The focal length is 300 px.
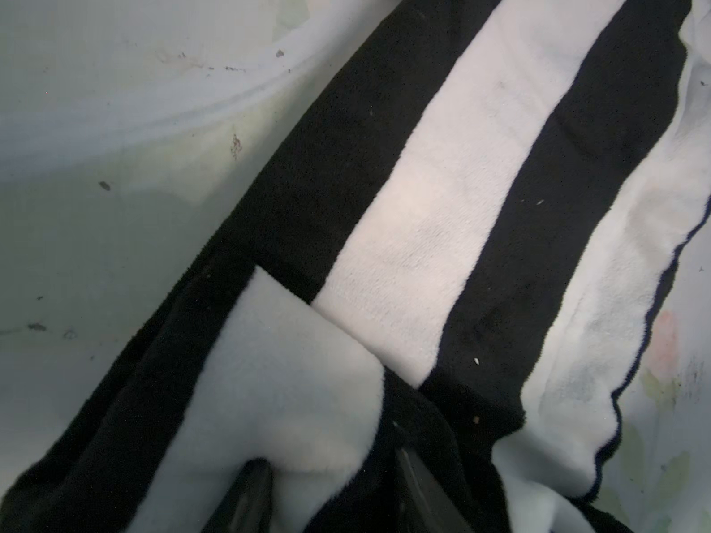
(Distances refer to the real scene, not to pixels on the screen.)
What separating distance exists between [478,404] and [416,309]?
0.169 ft

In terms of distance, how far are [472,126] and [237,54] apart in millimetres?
103

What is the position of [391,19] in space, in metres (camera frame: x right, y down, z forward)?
(0.014, -0.095, 0.127)

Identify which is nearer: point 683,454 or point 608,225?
point 608,225

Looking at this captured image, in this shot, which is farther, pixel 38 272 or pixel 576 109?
pixel 576 109

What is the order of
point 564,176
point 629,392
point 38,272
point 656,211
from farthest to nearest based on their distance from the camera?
point 629,392 → point 656,211 → point 564,176 → point 38,272

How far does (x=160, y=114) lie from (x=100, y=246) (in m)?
0.049

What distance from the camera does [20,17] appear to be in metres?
0.091

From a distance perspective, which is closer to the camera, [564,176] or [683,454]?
[564,176]

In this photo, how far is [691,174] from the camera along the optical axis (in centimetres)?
19.9

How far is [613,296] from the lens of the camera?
0.181 meters

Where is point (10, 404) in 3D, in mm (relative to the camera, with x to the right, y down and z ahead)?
(-109, 41, 86)

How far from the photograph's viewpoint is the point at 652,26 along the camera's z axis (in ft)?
0.626

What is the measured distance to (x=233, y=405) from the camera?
78mm

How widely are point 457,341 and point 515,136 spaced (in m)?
0.097

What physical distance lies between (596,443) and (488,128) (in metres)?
0.163

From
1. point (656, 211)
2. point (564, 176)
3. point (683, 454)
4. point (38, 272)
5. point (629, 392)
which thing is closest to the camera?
point (38, 272)

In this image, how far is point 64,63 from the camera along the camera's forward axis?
9.6 centimetres

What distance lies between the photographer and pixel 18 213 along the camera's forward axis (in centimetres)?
8.9

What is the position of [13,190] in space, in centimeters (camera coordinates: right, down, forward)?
(-10.9, -2.3, 8.9)

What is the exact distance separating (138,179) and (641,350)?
268 mm

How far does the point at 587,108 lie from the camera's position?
17.2 centimetres

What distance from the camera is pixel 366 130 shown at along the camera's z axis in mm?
122
